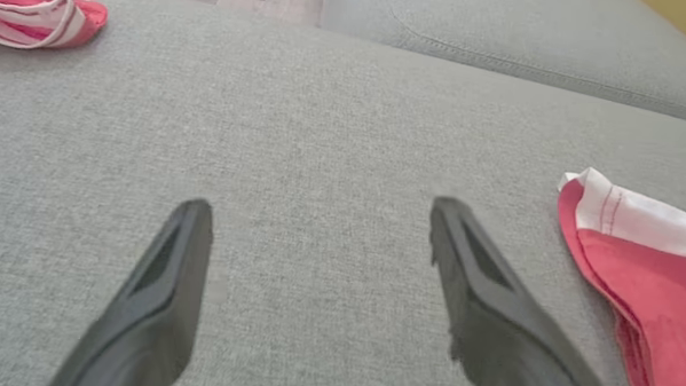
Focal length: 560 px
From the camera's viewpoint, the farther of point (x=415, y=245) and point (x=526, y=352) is point (x=415, y=245).
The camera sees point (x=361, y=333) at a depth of two hundred five millimetres.
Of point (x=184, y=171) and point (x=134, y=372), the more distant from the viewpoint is point (x=184, y=171).
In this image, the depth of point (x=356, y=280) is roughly two hundred twenty-three millimetres.
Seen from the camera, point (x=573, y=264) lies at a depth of two hundred sixty-five millimetres.
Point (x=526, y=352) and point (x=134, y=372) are fifty-one millimetres apart.
